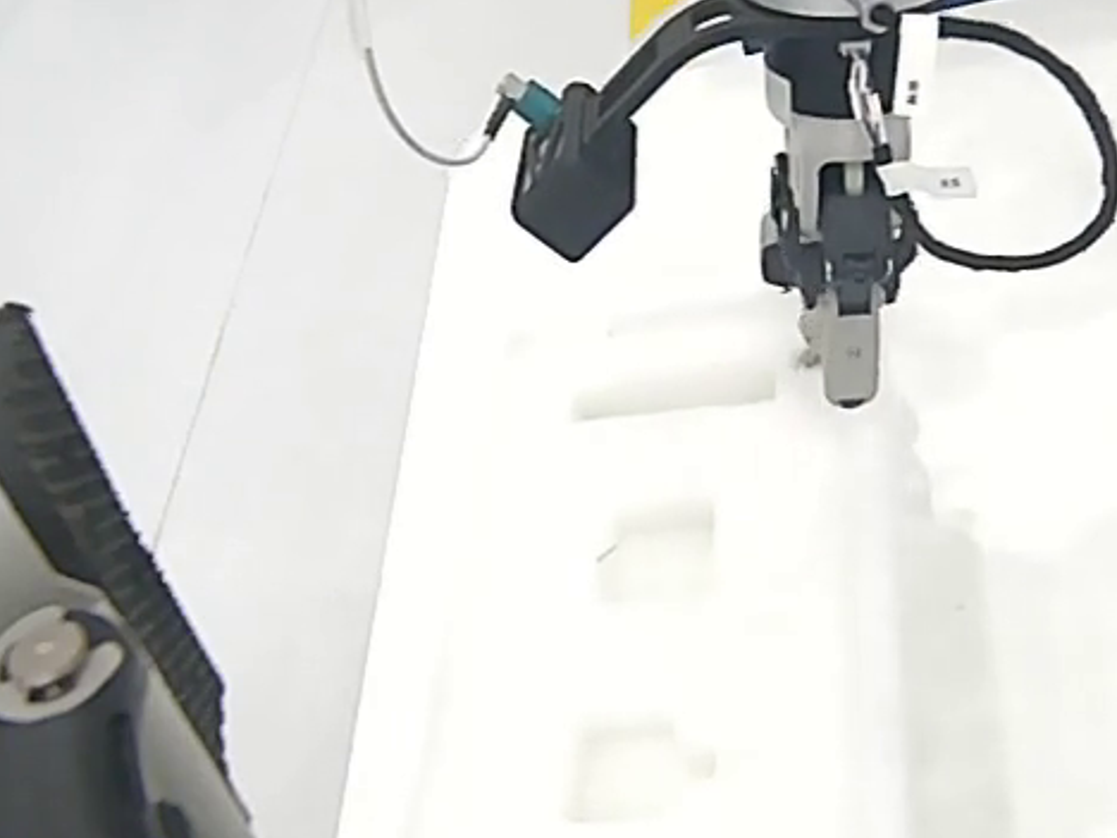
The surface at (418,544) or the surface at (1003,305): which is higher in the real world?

The surface at (418,544) is higher.

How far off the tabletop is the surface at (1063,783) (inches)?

Its height is 0.0 in.

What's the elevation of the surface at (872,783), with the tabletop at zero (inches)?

It's 1.6 in up.

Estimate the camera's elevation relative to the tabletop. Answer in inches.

It's 16.8 in up.

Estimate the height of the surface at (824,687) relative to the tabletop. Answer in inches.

Its height is 1.5 in.

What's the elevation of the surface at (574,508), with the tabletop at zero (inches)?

Its height is 1.1 in.

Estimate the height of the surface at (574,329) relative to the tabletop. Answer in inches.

It's 1.2 in up.

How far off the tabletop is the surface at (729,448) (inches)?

Its height is 1.2 in.

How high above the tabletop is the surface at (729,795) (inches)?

Its height is 1.4 in.

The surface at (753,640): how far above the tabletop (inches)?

Its height is 1.3 in.

